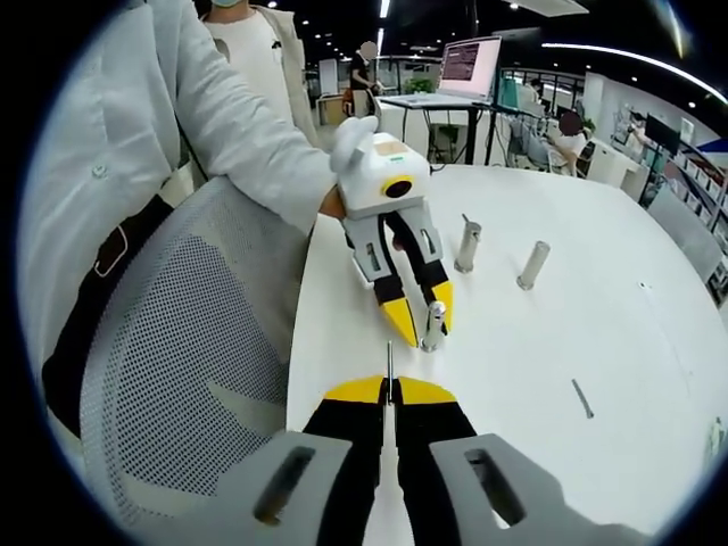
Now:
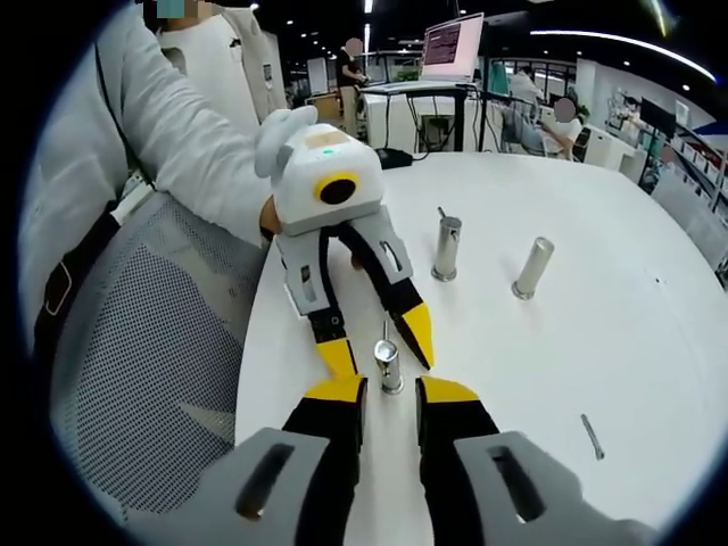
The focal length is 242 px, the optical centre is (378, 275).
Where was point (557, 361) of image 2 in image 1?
[553, 336]
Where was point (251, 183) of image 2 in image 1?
[310, 174]
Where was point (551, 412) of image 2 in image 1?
[549, 374]
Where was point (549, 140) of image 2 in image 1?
[555, 153]
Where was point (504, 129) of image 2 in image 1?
[511, 140]
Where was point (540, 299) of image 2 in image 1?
[539, 292]
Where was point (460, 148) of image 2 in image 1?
[471, 159]
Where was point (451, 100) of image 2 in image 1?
[464, 113]
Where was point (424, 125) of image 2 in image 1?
[434, 132]
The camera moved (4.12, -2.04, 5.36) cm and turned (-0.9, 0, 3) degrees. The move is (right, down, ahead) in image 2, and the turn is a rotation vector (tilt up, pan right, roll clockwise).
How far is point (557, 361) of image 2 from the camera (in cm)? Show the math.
Match in image 1: (553, 336)
Lens distortion: too large to triangulate
Depth by eye ≈ 16.0 cm
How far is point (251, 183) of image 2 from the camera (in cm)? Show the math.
Match in image 1: (310, 174)
Lens distortion: too large to triangulate
Depth by eye ≈ 20.7 cm
